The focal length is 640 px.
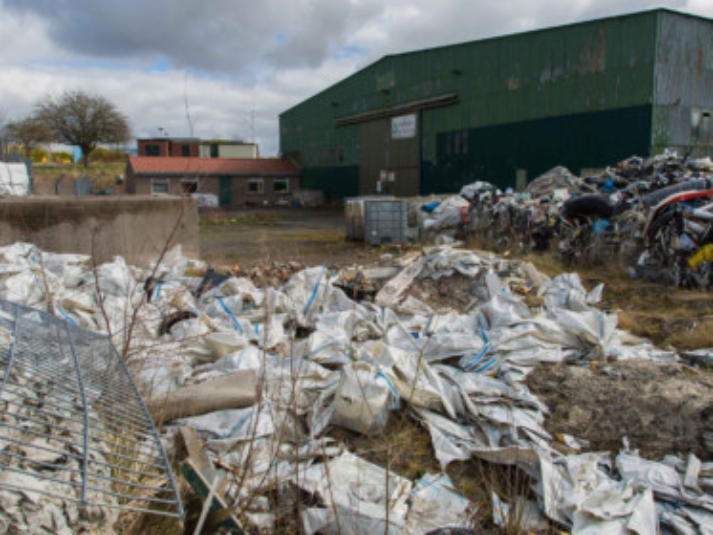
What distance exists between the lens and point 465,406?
151 inches

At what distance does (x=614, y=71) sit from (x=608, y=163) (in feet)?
8.44

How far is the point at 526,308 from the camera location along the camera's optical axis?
19.6 ft

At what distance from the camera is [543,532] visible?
2.82 meters

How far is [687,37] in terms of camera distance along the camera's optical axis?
59.4ft

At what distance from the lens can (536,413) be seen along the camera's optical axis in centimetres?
387

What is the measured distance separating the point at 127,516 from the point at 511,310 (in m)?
4.31

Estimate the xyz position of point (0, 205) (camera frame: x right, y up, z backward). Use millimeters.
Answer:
(-4495, 774, -8179)

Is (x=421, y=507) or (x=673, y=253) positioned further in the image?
(x=673, y=253)

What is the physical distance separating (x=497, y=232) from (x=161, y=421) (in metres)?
9.92

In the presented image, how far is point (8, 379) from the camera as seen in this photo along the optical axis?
1.81 metres

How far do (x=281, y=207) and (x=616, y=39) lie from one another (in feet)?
64.5

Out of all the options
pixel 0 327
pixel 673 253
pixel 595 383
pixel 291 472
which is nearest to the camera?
pixel 0 327

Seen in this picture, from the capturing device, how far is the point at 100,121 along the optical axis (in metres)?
41.7

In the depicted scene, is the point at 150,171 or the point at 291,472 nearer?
the point at 291,472

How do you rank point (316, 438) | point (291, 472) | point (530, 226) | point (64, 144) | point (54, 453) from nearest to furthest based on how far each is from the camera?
point (54, 453), point (291, 472), point (316, 438), point (530, 226), point (64, 144)

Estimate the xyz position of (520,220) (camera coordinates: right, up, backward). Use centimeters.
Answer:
(298, 83, -1163)

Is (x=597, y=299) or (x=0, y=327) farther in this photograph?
(x=597, y=299)

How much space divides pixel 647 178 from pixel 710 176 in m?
1.82

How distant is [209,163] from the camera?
116ft

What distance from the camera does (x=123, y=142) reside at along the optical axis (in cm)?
4389

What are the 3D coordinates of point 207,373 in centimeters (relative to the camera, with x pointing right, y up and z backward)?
(-98, -70, -418)

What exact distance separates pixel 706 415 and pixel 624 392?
1.72 feet
